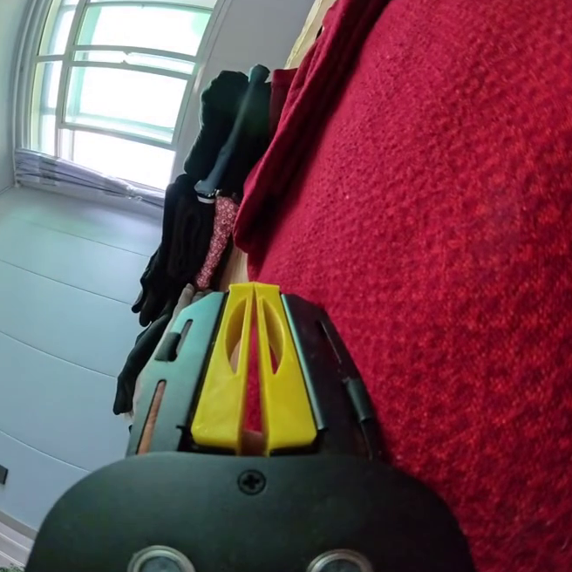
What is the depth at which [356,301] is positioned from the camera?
12.6 cm

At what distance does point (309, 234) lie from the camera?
0.209 m

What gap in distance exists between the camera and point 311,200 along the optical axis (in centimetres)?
22.5

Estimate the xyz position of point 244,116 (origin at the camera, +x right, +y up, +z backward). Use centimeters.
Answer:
(-10.4, 48.6, -59.8)

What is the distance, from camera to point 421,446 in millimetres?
64

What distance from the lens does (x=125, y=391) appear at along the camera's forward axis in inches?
25.50

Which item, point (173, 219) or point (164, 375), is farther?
point (173, 219)

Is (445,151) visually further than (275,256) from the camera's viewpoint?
No

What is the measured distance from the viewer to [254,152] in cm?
69.0

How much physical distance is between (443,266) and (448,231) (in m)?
0.014

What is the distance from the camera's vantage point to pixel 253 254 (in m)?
0.359

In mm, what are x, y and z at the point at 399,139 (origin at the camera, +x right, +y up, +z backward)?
(67, 82, -119)

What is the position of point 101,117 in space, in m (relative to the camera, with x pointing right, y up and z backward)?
(-2.150, 2.101, -1.992)

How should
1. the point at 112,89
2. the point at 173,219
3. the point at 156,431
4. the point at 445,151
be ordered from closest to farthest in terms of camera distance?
the point at 156,431 → the point at 445,151 → the point at 173,219 → the point at 112,89

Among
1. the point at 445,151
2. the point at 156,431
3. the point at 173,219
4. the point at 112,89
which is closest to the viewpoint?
the point at 156,431

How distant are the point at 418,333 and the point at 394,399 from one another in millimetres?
26

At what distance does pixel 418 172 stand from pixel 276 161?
0.765 ft

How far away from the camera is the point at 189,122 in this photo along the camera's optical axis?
2312 mm

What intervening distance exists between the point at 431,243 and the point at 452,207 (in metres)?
0.017

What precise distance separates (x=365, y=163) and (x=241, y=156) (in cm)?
65.3

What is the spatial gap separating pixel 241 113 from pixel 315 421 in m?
0.756

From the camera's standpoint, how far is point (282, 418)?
0.218 feet
